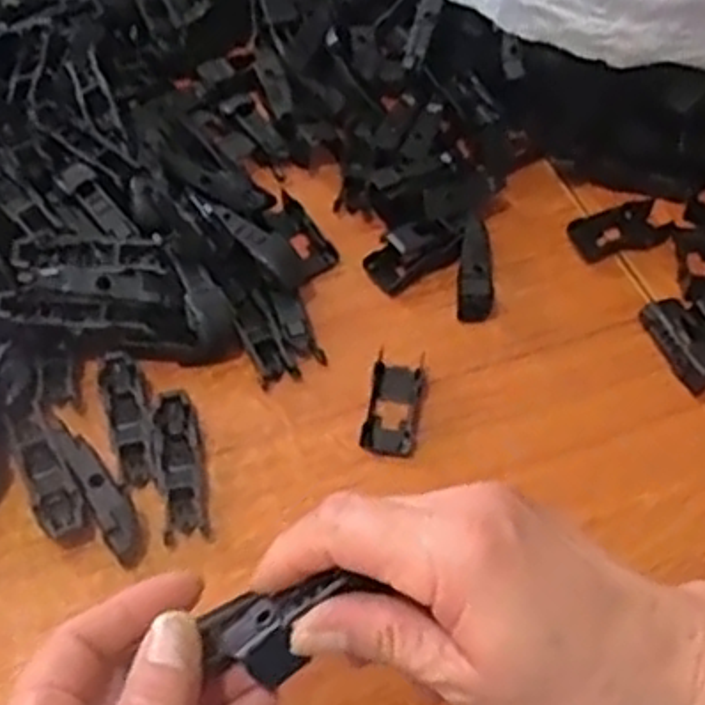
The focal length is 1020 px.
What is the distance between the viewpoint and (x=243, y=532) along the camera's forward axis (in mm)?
450

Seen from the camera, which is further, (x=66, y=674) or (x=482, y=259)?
(x=482, y=259)

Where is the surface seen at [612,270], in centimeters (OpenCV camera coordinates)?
(13.9, -4.4, 54.8)

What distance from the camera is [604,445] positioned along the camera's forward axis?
1.569 ft

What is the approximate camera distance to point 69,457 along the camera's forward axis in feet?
1.477

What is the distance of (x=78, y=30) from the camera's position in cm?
61.2

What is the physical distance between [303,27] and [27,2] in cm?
16.3

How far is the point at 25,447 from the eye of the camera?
0.451 m

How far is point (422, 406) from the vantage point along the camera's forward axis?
485mm

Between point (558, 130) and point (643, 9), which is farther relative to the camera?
point (558, 130)

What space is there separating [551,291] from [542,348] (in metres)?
0.038

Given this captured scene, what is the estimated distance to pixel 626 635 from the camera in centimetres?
29.5

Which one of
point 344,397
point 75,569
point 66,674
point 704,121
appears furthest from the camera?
point 704,121

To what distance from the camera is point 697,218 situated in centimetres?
57.0

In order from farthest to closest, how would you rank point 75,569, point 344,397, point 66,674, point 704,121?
point 704,121 → point 344,397 → point 75,569 → point 66,674

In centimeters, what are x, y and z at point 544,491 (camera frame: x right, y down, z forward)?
(8.7, 6.3, 46.0)

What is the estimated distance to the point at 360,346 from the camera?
0.503 m

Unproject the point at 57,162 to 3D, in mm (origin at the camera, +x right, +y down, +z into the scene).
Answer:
(-152, -98, 542)

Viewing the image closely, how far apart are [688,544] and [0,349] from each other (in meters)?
0.319

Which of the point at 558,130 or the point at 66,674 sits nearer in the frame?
the point at 66,674

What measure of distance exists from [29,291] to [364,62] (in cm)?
25.2

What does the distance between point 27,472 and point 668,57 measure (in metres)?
0.362

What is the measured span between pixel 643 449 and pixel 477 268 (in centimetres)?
12.1
